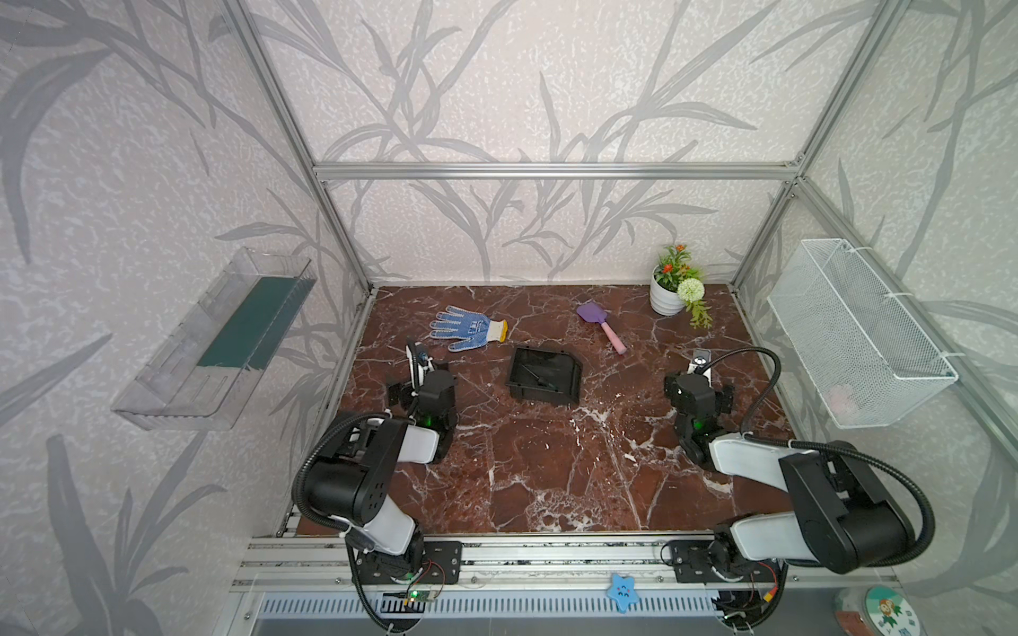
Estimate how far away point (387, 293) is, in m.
1.21
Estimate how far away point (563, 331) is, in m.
1.12
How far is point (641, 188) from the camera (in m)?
1.04
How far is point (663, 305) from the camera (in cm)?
111.1
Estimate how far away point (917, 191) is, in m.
0.70
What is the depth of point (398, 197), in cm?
104.0
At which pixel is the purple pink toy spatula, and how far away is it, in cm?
(589, 310), 116.9 cm
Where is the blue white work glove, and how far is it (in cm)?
(471, 330), 111.7 cm
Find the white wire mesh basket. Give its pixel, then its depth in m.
(870, 363), 0.643 m
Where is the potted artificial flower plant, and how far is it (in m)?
(678, 285), 1.036 m
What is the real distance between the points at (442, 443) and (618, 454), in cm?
41.2
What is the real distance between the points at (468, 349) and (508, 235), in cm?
35.2
